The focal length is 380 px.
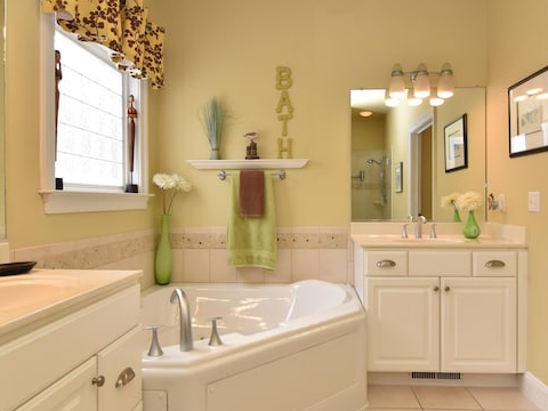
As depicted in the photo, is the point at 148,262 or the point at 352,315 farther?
the point at 148,262

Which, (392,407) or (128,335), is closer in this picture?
(128,335)

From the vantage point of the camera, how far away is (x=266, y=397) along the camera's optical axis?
1670mm

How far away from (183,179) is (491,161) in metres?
2.16

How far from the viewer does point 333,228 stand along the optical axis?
277 cm

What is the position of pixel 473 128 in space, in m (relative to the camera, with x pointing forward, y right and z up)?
(2.67, 1.44, 0.55)

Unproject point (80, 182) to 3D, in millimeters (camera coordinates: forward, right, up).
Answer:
(2081, -1032, 126)

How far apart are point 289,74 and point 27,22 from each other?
1.62 metres

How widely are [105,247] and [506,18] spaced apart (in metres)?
2.82

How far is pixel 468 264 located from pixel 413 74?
1.36 meters

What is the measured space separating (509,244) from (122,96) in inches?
100

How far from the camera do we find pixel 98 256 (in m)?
2.10

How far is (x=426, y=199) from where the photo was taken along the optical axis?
2.70 m

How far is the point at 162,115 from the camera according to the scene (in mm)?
2857

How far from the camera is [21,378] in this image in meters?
0.84

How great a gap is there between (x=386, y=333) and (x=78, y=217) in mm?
1783

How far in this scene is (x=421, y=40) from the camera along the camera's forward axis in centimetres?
271

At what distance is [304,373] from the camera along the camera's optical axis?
1.81 m

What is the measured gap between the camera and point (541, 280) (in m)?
1.99

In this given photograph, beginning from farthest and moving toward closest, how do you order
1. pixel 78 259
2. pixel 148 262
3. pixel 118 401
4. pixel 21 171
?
pixel 148 262 > pixel 78 259 > pixel 21 171 > pixel 118 401

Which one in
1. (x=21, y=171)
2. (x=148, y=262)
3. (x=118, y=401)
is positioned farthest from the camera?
(x=148, y=262)

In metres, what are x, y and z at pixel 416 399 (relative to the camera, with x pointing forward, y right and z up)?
(2.14, 0.81, -1.10)
